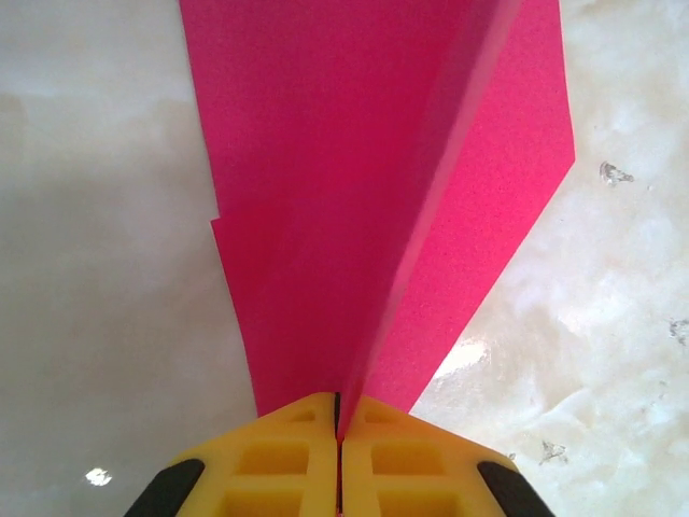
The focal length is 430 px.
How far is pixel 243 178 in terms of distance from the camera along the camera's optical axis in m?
0.09

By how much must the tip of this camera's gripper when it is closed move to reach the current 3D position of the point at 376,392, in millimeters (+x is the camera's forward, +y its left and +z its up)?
(13, -9, 1)

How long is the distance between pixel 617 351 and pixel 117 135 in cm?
14.4

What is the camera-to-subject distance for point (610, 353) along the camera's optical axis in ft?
0.41

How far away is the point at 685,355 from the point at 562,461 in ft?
0.17

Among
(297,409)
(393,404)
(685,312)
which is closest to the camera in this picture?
(297,409)

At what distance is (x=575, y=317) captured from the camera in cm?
12.0

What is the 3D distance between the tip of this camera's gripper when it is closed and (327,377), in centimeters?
1.0

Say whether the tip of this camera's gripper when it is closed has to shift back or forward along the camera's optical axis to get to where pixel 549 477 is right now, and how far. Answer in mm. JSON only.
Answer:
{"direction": "forward", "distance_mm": 29}

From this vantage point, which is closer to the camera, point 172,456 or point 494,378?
point 172,456

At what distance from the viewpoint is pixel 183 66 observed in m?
0.09

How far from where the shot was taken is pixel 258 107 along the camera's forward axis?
9.2cm

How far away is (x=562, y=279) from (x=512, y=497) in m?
0.08

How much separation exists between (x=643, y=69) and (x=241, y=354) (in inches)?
5.26

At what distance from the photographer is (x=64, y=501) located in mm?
89

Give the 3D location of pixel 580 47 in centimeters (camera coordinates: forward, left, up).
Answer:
(11.2, -6.5, 5.7)

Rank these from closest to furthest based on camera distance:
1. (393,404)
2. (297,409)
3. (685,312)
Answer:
(297,409)
(393,404)
(685,312)

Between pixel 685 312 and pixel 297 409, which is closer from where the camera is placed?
pixel 297 409

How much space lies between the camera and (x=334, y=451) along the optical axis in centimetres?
6.7

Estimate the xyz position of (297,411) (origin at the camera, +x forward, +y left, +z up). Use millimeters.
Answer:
(81, 8, -29)

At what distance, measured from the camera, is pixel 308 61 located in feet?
0.31

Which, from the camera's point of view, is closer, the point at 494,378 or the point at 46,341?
the point at 46,341

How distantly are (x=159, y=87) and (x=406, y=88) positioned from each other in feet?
0.18

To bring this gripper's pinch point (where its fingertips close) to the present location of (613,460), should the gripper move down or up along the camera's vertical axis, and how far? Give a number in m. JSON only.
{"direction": "down", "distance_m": 0.027}

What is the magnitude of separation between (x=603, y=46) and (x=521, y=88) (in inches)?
1.14

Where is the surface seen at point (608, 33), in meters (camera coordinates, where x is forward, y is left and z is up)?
(0.114, -0.074, 0.062)

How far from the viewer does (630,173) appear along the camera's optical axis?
0.12 metres
